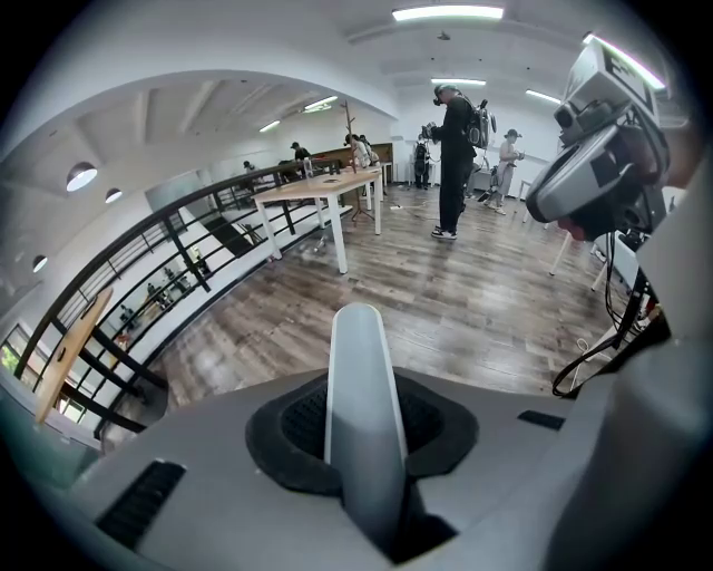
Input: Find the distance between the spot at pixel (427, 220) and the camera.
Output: 2394 mm
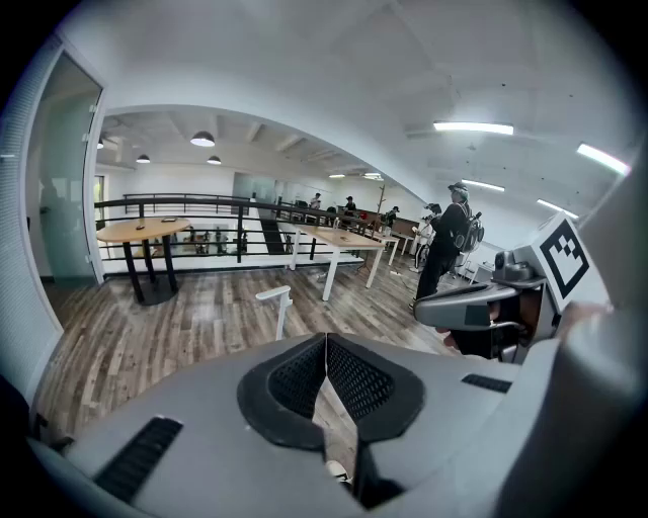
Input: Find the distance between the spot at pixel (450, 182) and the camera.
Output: 4208 mm
